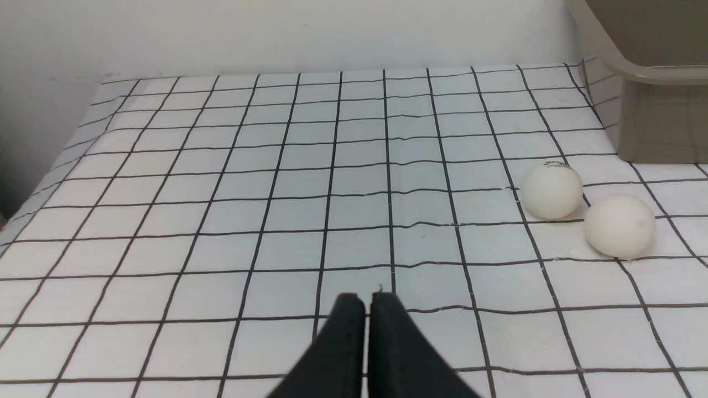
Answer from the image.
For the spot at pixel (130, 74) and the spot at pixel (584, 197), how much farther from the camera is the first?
21.0 centimeters

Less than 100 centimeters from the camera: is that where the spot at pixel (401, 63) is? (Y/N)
Y

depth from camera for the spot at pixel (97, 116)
51.6 centimeters

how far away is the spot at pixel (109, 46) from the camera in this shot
55.3 centimeters

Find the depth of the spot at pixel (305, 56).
54.7 centimeters

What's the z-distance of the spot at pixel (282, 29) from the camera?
52.9 centimeters

